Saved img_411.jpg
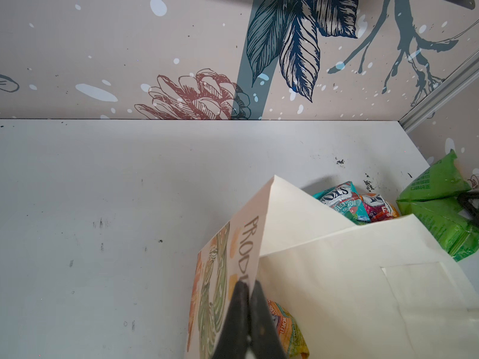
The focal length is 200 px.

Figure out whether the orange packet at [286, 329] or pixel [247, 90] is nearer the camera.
the orange packet at [286, 329]
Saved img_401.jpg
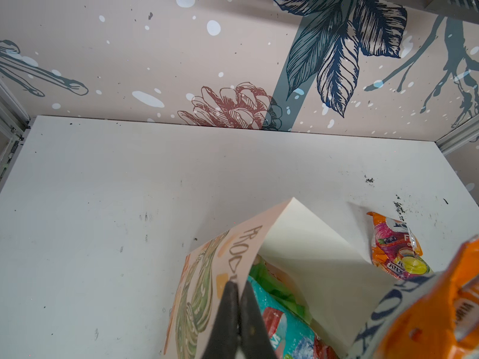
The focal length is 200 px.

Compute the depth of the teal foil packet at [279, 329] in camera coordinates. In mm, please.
197 mm
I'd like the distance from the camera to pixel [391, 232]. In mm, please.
418 mm
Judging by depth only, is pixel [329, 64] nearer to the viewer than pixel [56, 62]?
no
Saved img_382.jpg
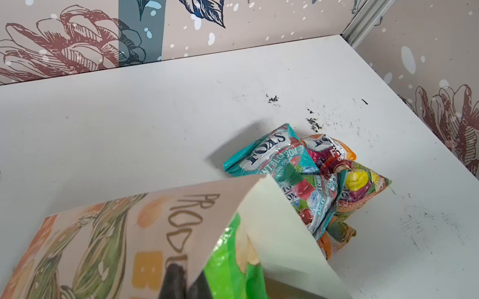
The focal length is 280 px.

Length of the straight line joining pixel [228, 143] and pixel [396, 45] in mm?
551 mm
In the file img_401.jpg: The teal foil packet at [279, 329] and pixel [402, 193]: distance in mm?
527 mm
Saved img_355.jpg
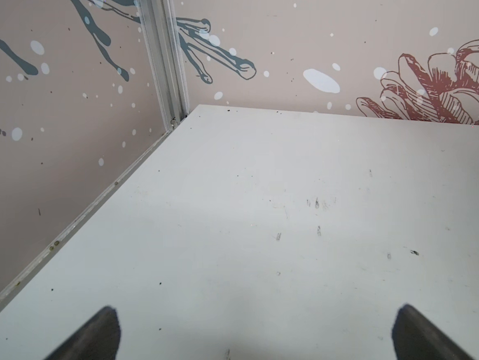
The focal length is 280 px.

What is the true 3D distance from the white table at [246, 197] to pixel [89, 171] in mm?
230 mm
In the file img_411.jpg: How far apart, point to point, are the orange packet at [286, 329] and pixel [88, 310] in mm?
267 mm
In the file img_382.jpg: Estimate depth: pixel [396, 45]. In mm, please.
777 mm
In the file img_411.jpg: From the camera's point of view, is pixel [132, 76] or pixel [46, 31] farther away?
pixel [132, 76]
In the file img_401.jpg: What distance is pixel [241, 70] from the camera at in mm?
416 mm
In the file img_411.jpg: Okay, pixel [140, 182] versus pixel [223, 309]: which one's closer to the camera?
pixel [223, 309]
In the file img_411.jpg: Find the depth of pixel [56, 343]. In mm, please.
268 mm
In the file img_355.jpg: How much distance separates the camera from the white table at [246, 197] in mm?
320 mm
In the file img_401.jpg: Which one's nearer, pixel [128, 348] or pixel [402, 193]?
pixel [128, 348]
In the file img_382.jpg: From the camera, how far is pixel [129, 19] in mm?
438 mm
